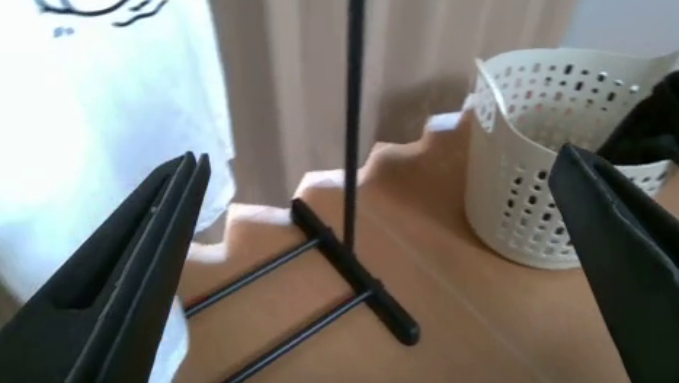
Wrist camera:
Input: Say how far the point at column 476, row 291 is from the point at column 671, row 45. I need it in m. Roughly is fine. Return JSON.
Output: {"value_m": 0.84}
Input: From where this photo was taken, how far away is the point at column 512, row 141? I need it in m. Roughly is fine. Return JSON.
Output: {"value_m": 0.78}
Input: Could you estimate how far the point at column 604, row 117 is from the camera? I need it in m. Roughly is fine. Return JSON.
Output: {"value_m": 1.04}
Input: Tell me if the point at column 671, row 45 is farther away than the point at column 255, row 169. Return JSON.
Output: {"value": true}
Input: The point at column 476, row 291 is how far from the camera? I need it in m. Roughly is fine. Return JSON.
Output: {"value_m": 0.96}
